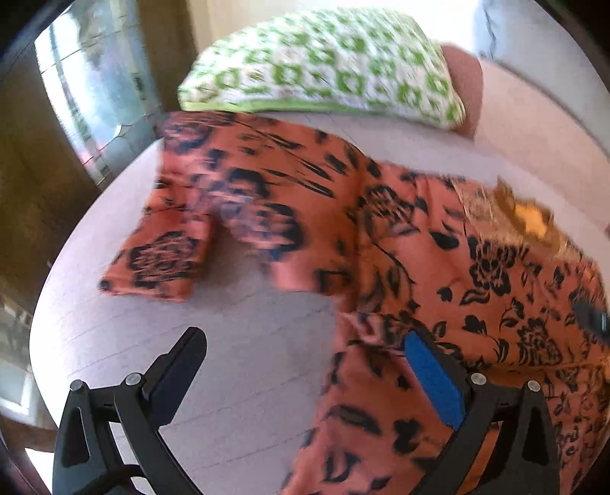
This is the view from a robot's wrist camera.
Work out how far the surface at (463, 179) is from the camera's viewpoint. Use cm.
About 23.0 centimeters from the camera.
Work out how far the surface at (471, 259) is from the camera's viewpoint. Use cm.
About 18.4 centimeters from the camera.
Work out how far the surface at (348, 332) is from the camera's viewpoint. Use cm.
About 15.9 centimeters from the camera.
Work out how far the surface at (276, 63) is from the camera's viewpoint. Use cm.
About 25.5 centimeters from the camera.
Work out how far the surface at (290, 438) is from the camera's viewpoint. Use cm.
About 12.2 centimeters from the camera.
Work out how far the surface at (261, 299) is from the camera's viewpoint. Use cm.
About 18.0 centimeters from the camera.
